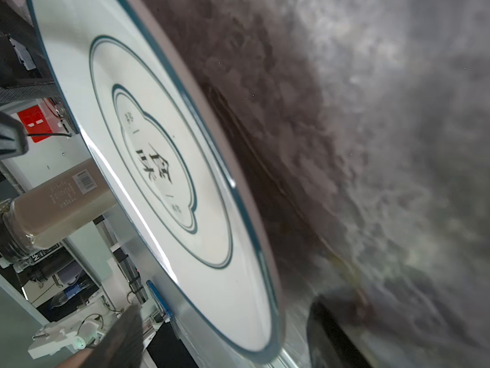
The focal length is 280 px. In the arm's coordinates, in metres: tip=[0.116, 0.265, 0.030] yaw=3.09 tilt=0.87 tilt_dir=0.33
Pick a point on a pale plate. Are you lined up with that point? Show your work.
Pale plate: pixel (152, 134)
Where the gripper would land if lowered vertically: (274, 269)
Error right in the image ≈ -0.055 m
Error up in the image ≈ 0.036 m
Image right, in the arm's axes = (cos(yaw), sin(yaw)) = (cos(3.09), sin(3.09)) = (-0.999, 0.052)
Image up, in the arm's axes = (-sin(yaw), cos(yaw)) = (-0.052, -0.999)
Move = error right × image right + error up × image up = -0.055 × (-0.999, 0.052) + 0.036 × (-0.052, -0.999) = (0.053, -0.039) m
New position = tip + move = (0.116, 0.265) + (0.053, -0.039) = (0.169, 0.226) m
Length of the move = √(0.053² + (-0.039)²) = 0.066 m
Lined up (within 0.02 m)? 0.066 ≥ 0.02, so no
